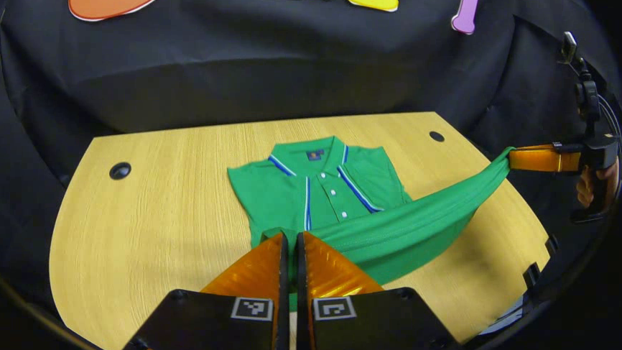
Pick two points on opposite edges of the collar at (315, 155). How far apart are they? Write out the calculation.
Real size ≈ 15.6 cm
Edge pixels: (269, 155), (345, 155)
Size in the image = 345 - 269 = 76 px
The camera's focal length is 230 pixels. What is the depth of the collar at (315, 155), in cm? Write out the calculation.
Distance = focal length · real size / size in the image = 230 · 15.6 / 76 = 47.2 cm
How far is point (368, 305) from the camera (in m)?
0.061
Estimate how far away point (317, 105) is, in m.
0.576
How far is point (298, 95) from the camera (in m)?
0.541
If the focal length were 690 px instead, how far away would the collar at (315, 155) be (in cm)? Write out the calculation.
Distance = focal length · real size / size in the image = 690 · 15.6 / 76 = 141.6 cm
